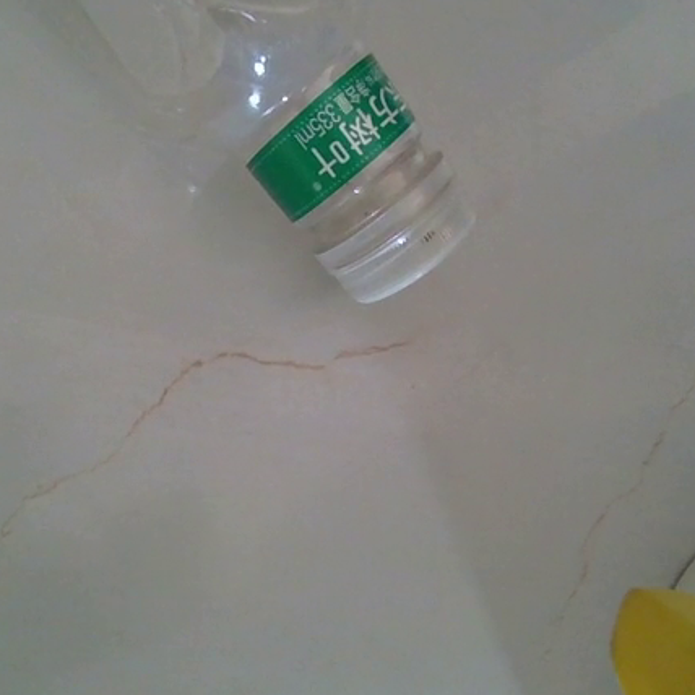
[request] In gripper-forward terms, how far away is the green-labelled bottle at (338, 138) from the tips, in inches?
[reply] Close to 3.4in.
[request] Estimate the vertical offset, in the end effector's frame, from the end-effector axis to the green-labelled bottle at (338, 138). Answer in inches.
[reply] Go 2.4in up.
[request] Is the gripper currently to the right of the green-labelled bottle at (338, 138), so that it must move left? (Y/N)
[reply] N
